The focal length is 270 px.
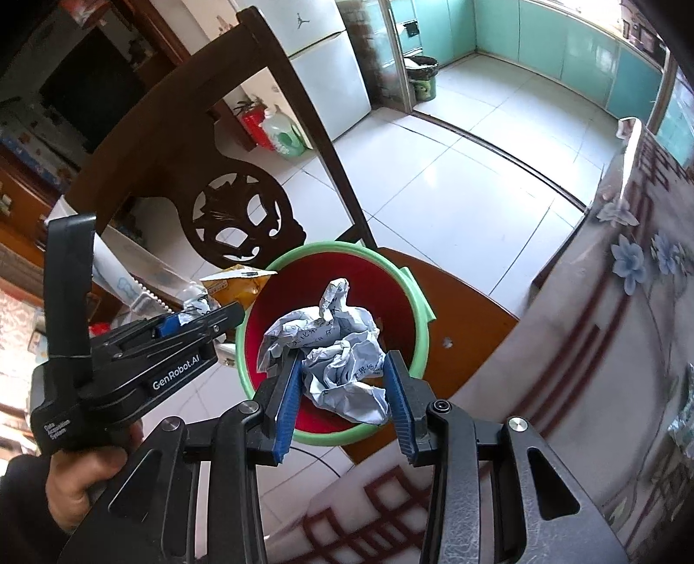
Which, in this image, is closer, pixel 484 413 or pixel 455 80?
pixel 484 413

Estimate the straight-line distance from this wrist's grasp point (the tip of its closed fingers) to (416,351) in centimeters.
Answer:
14.9

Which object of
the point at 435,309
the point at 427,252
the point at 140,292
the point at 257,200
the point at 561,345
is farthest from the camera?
the point at 427,252

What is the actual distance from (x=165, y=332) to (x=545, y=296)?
0.32 metres

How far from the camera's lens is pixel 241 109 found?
4.414 ft

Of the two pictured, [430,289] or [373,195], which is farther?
[373,195]

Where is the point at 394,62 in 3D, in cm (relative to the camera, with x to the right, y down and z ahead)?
(29.0, -122.9, 106.6)

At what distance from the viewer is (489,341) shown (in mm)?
449

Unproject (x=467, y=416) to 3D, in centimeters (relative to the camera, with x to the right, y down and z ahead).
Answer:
(4.0, 4.2, 7.1)

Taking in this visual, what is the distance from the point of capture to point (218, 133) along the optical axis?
66.32 inches

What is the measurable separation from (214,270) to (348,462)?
115.2 cm

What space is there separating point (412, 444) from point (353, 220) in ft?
1.58

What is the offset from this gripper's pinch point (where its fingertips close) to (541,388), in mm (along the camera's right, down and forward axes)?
(146, 40, 16)

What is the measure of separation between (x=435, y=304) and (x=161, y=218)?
7.150 feet

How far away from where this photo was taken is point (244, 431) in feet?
0.22

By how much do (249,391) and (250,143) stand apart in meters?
1.86

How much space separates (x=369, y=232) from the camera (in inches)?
22.06

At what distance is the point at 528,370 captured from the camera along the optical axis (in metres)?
0.15

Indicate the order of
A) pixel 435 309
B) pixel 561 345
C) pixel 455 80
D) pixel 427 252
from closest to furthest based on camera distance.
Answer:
1. pixel 561 345
2. pixel 435 309
3. pixel 427 252
4. pixel 455 80

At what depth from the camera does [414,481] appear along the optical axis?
15.1cm

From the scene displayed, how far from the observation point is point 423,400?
0.275 ft

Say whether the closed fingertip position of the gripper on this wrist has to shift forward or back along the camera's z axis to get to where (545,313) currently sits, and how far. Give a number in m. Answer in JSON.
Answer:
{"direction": "forward", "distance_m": 0.044}

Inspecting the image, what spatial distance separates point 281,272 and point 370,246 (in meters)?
0.28

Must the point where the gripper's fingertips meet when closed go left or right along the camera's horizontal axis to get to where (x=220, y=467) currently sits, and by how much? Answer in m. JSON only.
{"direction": "left", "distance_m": 0.032}

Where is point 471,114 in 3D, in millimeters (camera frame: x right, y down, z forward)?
(781, -1030, 1226)

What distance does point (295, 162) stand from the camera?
1457mm

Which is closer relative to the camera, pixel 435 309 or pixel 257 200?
pixel 257 200
